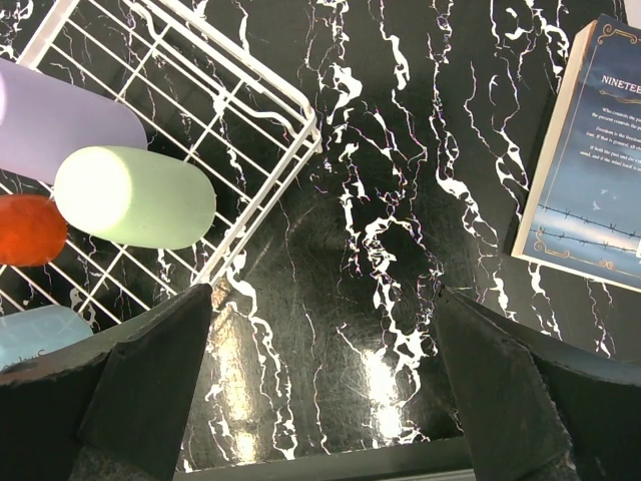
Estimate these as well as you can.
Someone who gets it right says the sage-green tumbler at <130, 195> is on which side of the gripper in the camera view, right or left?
Left
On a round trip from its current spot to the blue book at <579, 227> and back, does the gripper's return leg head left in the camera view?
Yes
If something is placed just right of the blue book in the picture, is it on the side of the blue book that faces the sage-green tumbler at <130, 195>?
No
